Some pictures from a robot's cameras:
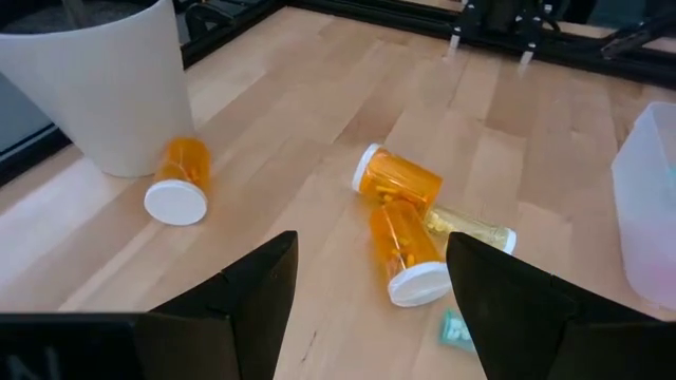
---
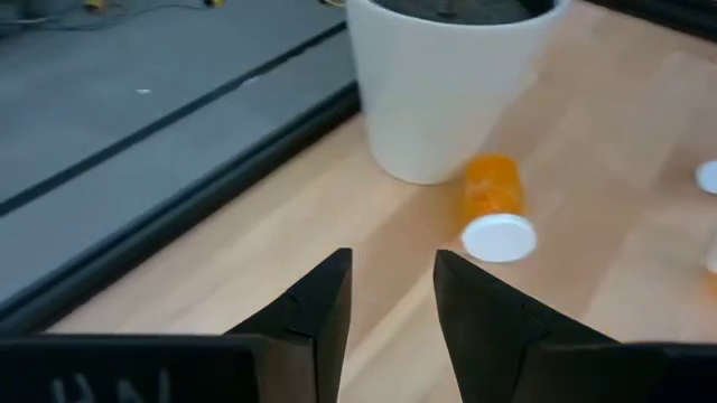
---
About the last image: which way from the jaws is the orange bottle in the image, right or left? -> Right.
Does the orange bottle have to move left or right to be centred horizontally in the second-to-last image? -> Right.
